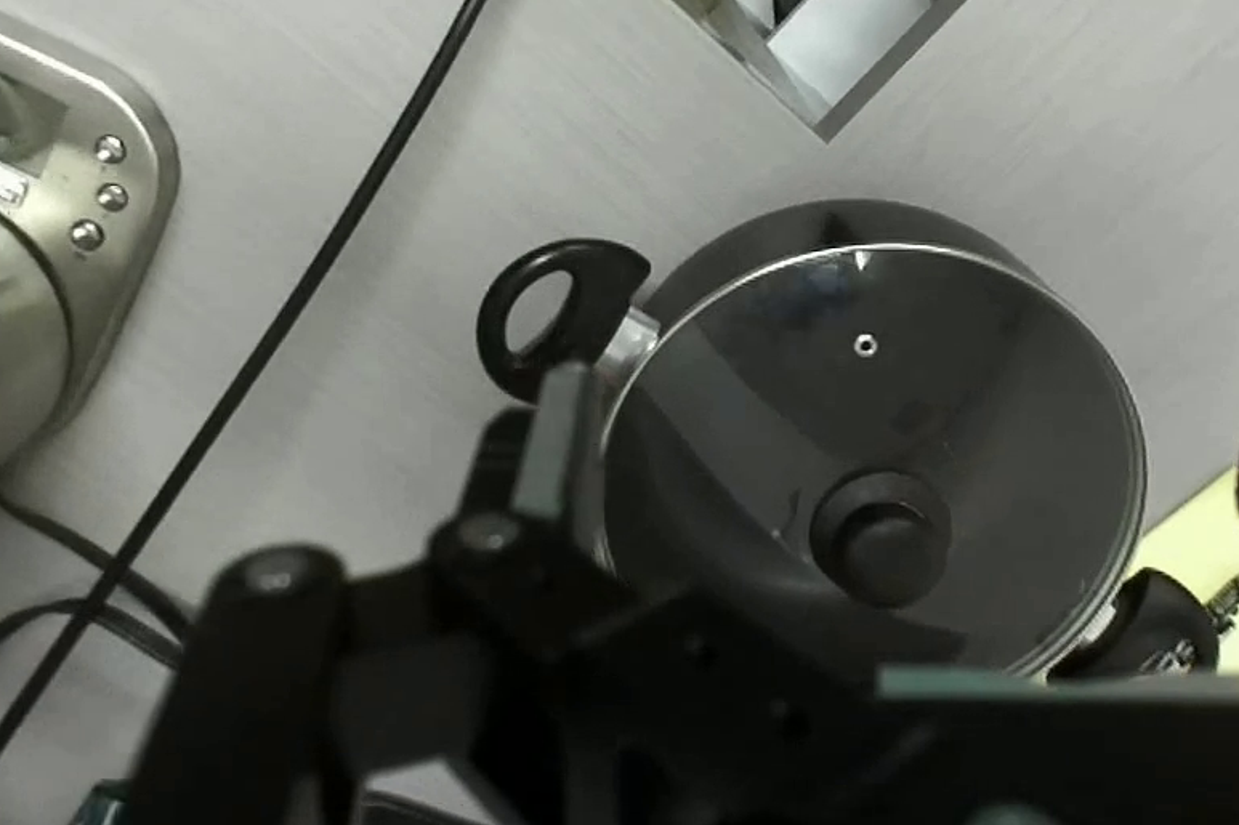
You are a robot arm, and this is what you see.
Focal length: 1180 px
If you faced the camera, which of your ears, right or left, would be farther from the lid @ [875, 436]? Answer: right
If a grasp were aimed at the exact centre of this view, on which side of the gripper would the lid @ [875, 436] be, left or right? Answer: right
